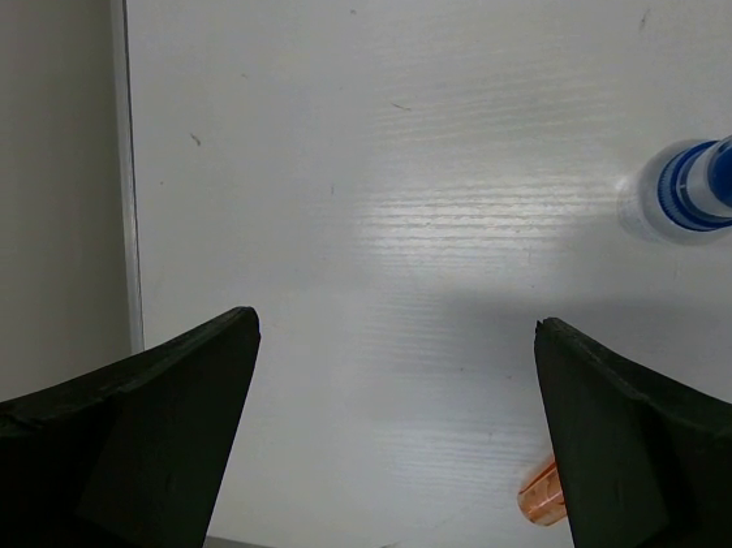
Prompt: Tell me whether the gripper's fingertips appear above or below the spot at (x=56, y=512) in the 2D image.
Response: above

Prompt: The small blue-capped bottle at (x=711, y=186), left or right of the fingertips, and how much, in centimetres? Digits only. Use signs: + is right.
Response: 6.8

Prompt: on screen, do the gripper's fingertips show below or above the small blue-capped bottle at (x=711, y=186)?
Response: below

